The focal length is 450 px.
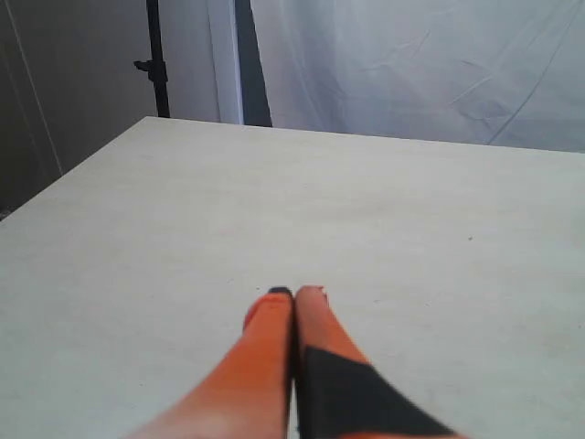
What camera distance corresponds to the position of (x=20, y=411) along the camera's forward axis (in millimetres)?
304

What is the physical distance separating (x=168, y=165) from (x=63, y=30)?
0.714m

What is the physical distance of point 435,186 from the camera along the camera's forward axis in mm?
548

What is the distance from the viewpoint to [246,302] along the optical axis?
38.6cm

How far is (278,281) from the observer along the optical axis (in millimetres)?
408

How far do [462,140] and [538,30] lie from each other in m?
0.200

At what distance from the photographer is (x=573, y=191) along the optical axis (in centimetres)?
53.7

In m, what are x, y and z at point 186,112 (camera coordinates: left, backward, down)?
(0.254, -1.092, -0.209)

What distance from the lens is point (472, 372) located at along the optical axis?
0.326 metres

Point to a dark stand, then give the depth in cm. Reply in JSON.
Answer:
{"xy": [157, 59], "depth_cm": 77.3}

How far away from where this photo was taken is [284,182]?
1.836 ft

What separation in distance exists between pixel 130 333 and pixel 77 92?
0.992 metres

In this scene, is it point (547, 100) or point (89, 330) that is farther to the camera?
point (547, 100)

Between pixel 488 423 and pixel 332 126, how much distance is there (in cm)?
63.0

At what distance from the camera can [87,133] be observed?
123.4 centimetres

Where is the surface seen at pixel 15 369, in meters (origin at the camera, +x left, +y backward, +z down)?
(0.202, -0.333, 0.124)

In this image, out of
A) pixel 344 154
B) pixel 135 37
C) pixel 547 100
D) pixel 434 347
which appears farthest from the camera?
pixel 135 37

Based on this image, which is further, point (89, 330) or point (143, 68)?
point (143, 68)
